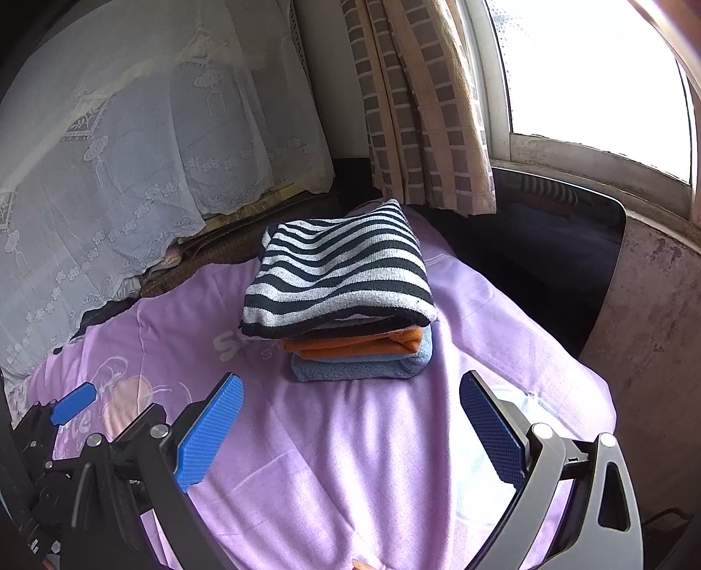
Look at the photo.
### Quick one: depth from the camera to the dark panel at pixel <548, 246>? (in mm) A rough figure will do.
557mm

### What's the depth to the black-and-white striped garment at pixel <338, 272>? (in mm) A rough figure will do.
280mm

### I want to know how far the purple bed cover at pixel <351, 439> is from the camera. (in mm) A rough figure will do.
262mm

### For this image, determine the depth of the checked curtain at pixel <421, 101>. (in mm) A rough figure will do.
402mm

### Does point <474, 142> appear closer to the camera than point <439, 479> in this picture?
No

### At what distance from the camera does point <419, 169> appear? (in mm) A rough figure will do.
512mm

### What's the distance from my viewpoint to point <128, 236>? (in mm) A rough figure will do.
567mm

